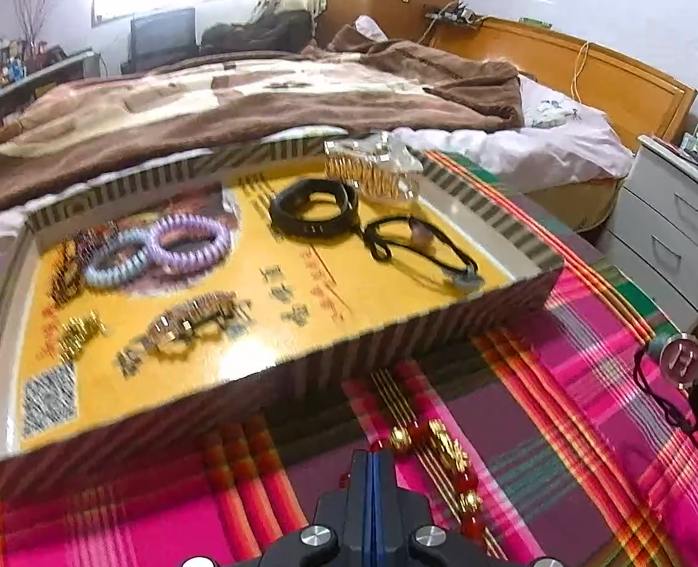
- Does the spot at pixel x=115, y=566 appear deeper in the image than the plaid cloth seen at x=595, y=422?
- nope
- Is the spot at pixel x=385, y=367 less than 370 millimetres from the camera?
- yep
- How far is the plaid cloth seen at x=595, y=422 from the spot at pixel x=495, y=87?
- 1187 millimetres
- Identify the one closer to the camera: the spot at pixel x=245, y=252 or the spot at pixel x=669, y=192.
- the spot at pixel x=245, y=252
